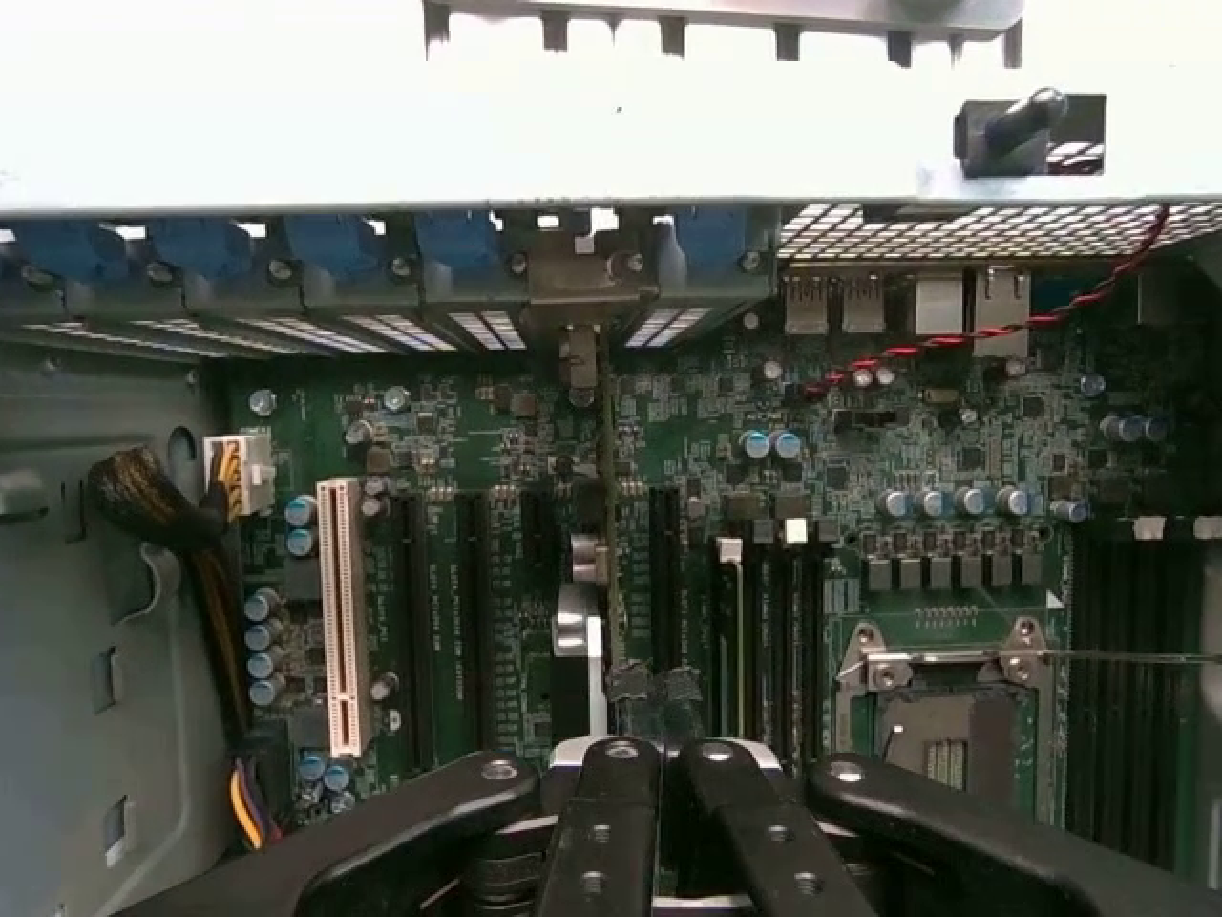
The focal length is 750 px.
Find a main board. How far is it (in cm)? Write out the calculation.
Location: (842, 558)
Endpoints: (242, 566), (1071, 561)
Span in pixels = √((1071 - 242)² + (566 - 561)²) = 829 px
Physical span ≈ 27.5 cm
Distance = focal length · physical span / span in pixels = 750 · 27.5 / 829 = 24.9 cm
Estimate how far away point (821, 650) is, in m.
0.25
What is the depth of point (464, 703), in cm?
24.5
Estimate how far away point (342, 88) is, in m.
0.09
